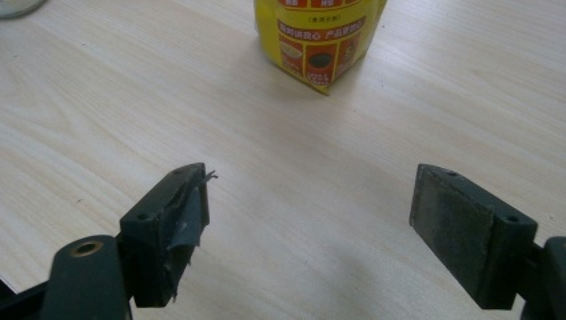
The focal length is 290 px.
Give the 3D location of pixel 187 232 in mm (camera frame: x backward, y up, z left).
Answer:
(-77, -19, 25)

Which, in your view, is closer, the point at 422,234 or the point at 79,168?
the point at 422,234

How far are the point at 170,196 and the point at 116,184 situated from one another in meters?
0.09

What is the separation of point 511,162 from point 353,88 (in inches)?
3.89

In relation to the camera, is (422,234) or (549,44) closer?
(422,234)

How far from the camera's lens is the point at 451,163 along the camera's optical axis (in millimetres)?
160

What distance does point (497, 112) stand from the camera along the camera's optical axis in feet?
0.59

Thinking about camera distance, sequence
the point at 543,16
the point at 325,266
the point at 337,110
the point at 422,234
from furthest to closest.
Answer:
1. the point at 543,16
2. the point at 337,110
3. the point at 325,266
4. the point at 422,234

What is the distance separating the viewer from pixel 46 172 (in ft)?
0.48

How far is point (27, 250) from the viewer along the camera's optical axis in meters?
0.13

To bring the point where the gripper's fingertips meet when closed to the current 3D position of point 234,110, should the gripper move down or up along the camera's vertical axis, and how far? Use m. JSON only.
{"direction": "up", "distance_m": 0.036}

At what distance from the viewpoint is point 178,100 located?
0.17 metres

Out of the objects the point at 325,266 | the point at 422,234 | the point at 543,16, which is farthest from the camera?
the point at 543,16

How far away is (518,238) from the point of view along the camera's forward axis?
0.06 metres

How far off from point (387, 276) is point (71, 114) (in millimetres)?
189

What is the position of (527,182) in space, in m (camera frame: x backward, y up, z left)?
(-0.155, -0.012, -0.132)

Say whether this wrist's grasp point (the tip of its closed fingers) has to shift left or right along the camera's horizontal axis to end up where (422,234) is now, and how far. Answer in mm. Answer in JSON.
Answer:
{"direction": "right", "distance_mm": 36}

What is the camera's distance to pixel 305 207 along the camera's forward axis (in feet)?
0.47

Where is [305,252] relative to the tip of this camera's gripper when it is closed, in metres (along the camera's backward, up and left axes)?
(-0.018, -0.035, -0.001)

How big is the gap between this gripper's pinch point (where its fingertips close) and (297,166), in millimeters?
42

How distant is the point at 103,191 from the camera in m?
0.14

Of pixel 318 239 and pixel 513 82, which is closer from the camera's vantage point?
pixel 318 239

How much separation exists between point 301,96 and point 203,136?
6.4 centimetres

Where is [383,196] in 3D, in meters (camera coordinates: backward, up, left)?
(-0.147, -0.019, -0.051)

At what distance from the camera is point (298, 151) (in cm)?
15.9

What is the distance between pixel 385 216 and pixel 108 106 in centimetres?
16.6

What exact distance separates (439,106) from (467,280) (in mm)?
136
